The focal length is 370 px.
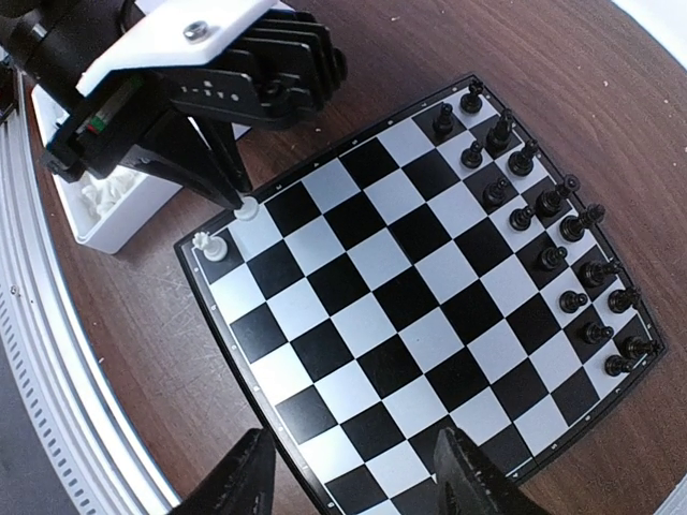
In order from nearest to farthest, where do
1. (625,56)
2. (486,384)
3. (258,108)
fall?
(258,108) → (486,384) → (625,56)

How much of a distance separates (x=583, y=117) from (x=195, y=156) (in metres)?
0.316

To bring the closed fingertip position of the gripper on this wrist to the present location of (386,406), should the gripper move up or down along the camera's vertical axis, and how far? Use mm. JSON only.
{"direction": "down", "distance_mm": 41}

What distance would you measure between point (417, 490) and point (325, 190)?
0.215 metres

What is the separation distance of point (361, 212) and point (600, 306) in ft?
0.611

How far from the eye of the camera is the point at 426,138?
0.842ft

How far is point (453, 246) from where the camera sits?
23.6 cm

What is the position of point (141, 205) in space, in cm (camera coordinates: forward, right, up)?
(26.1, -16.8, 4.0)

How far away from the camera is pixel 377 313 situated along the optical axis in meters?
0.231

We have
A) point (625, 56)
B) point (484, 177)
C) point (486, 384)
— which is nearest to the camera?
point (486, 384)

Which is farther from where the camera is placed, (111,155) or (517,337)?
(517,337)

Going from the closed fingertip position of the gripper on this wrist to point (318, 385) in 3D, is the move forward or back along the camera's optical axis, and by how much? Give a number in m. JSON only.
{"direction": "forward", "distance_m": 0.131}

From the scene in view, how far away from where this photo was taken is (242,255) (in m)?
0.248

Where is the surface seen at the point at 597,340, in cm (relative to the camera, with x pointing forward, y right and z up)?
(20.7, 17.2, -5.9)

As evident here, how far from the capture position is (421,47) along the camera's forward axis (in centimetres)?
29.7

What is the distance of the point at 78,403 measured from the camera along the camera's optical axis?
24.8 cm

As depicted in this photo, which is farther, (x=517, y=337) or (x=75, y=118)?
(x=517, y=337)

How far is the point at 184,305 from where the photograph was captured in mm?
260

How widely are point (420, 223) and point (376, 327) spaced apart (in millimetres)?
75

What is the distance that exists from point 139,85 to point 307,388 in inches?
7.67

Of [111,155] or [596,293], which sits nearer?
[111,155]

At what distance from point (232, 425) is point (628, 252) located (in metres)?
0.338

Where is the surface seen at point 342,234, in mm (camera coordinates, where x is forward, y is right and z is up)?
(245, -4, 14)

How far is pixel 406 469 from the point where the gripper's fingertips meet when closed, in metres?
0.145

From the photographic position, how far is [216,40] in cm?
7.7

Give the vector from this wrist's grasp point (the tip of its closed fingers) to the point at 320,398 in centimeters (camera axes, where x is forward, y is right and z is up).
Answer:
(12.9, -2.0, -3.8)

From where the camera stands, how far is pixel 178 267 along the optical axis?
26.8 centimetres
